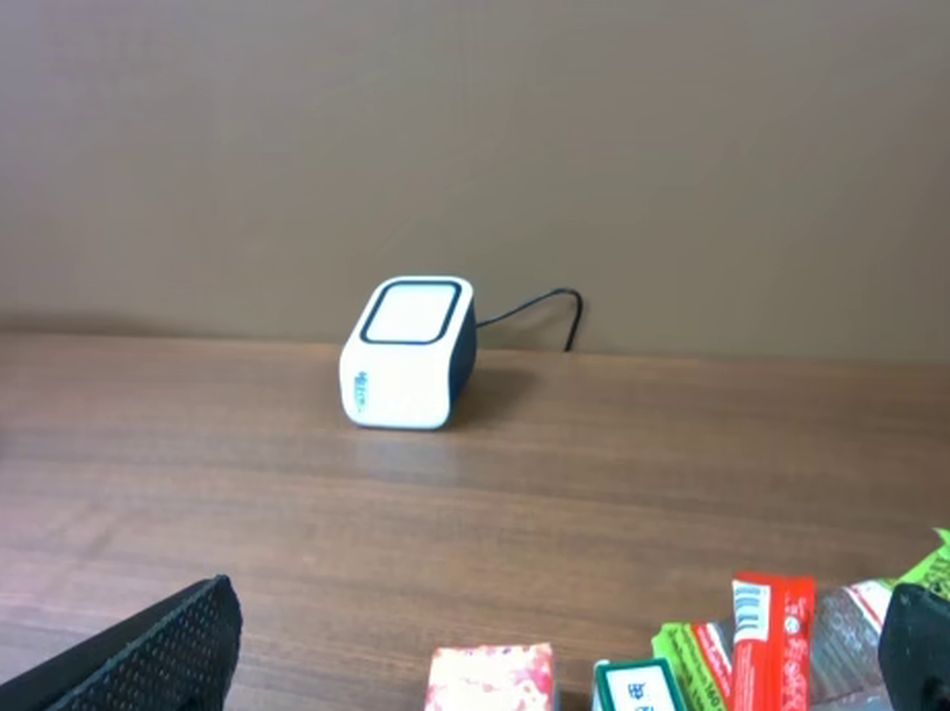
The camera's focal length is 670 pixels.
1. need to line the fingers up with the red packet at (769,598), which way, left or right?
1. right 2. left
1
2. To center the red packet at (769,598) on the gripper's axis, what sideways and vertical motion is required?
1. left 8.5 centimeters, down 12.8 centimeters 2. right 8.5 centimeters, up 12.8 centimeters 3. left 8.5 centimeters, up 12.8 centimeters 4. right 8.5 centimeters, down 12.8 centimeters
4
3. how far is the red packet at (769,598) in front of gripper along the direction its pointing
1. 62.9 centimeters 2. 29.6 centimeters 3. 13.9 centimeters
3
